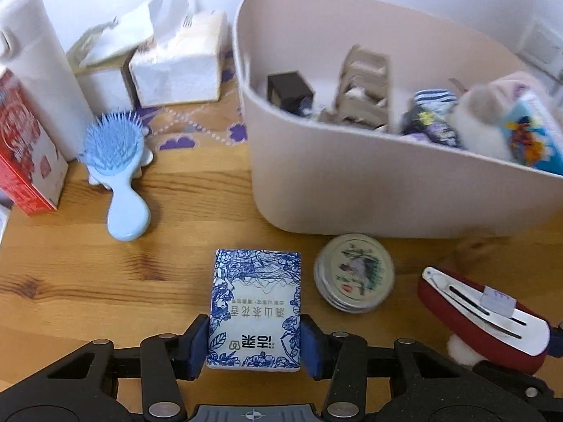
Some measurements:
In the image, the blue-and-white tissue pack is, relative to the round tin at [355, 272], on the left.
the blue hairbrush is the destination; in depth from the camera, the blue-and-white tissue pack goes farther
If the robot picked up the blue hairbrush, it would carry it to the round tin at [355, 272] by moving it to the right in the frame.
Vertical direction of the blue-and-white tissue pack from the blue hairbrush in the frame: down
